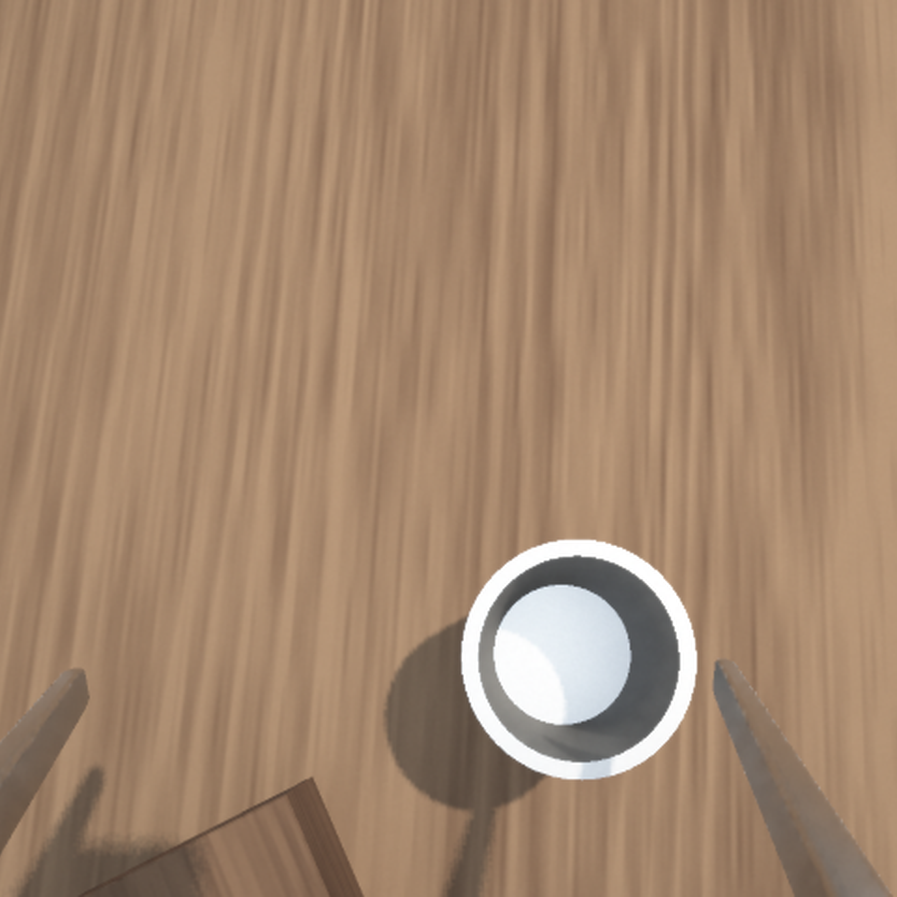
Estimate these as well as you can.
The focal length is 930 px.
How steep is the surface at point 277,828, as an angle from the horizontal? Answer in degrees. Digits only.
0
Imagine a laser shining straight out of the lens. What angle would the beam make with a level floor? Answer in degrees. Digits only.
78
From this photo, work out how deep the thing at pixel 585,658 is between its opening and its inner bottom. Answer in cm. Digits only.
6.1
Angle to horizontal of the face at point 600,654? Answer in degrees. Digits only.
0
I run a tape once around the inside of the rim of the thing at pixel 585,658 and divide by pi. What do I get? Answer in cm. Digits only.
4.2
